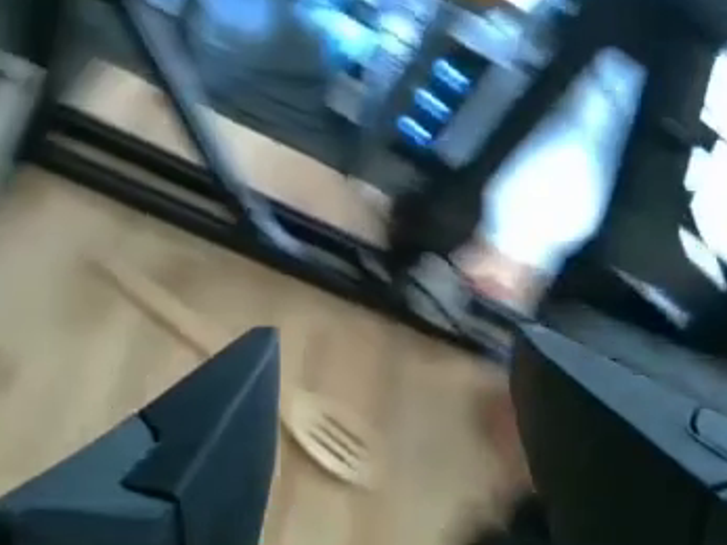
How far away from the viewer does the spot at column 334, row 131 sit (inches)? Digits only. 77.1
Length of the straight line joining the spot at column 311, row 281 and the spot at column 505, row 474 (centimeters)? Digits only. 25.2
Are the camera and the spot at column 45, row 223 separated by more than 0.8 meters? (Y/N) N
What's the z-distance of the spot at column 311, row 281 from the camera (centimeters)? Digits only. 66.5
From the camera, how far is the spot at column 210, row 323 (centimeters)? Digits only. 58.3
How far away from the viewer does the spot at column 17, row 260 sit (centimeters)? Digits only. 53.6
